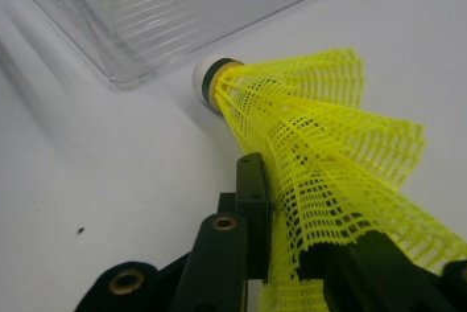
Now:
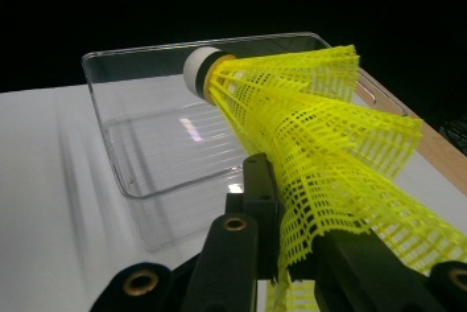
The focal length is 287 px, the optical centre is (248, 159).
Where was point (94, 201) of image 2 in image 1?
[35, 58]
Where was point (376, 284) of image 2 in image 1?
on the gripper
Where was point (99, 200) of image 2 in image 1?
[42, 56]
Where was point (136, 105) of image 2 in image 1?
out of view
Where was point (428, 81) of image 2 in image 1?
out of view
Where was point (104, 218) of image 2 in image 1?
[56, 71]
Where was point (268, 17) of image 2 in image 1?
out of view
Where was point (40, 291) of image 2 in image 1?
out of view
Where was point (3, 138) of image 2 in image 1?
out of view
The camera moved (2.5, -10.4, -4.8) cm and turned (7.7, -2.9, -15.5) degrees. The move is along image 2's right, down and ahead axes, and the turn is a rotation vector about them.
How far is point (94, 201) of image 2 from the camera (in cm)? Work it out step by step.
Same point in image 1: (35, 58)
Lens distortion: small
Corrected for the turn = (35, 58) rotated by (-7.7, 2.9, 15.5) degrees = (92, 55)
Disparity in y = 55 − 201 = -146 px
Pixels from centre = 55 − 159 = -104 px
Depth = (focal length × move down − pixels from centre × move ahead) / disparity = (287 × (-10.4) − (-104) × (-4.8)) / (-146) = (-2984.8 − 499.2) / (-146) = -3484 / (-146) = 23.9 cm
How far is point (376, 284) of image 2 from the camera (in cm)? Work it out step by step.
Same point in image 1: it moves with the camera, so can't triangulate
Estimated depth ≈ 5.3 cm
